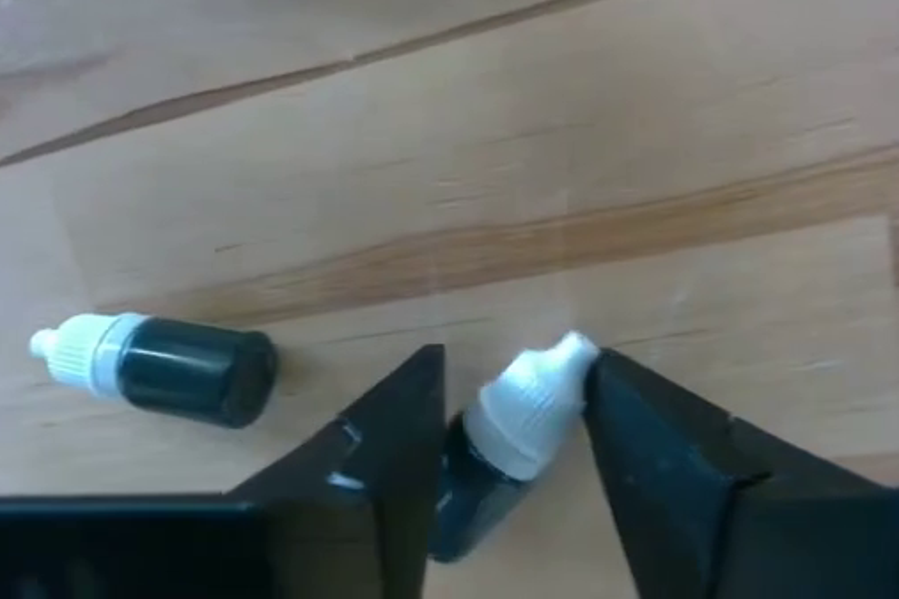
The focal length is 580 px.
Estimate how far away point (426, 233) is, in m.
0.103
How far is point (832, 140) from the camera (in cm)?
9.0
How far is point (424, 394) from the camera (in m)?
0.083
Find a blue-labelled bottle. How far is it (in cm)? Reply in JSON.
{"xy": [506, 433], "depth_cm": 9.7}
